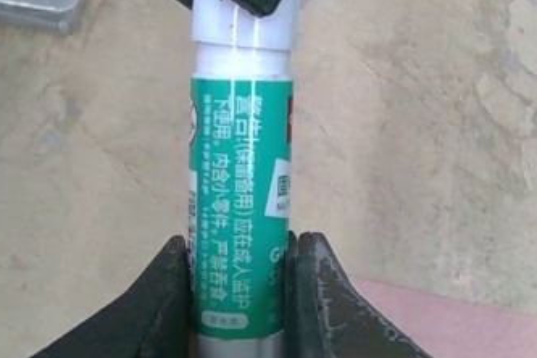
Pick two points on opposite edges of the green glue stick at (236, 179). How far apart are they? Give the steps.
Actual size ≈ 1.7 cm
Endpoints: (191, 177), (288, 182)
Apparent size = √((288 - 191)² + (182 - 177)²) = 97 px
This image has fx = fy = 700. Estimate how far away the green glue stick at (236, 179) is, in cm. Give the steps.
Depth = focal length × actual size / apparent size = 700 × 1.7 / 97 = 12.3 cm
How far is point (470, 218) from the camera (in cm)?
37.8
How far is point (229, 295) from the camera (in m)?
0.124
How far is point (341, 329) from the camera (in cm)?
9.2
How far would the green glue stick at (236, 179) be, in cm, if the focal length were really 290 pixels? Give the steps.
Depth = focal length × actual size / apparent size = 290 × 1.7 / 97 = 5.1 cm
